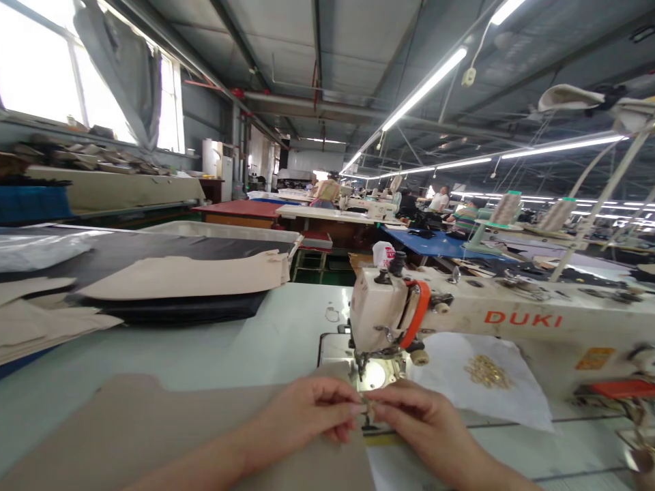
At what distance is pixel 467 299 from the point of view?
0.759 feet

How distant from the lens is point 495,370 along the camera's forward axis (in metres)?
0.337

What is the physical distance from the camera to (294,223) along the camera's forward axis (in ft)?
7.832

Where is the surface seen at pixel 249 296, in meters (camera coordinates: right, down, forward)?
(-0.144, 0.129, 0.459)

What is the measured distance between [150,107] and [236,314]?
217.18 inches

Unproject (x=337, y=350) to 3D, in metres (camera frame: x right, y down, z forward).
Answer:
(0.019, 0.237, 0.381)

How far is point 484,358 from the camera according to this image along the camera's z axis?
36.4cm

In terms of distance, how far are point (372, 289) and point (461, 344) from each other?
0.336 meters

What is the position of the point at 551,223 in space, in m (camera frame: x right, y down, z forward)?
(0.608, -0.081, 0.495)

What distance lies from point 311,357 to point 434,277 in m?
0.262

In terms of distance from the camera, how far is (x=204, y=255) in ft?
2.246

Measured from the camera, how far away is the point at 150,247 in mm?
753

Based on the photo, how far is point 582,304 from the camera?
233mm

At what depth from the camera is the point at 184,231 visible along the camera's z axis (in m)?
1.752

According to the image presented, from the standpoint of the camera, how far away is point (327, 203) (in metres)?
3.449
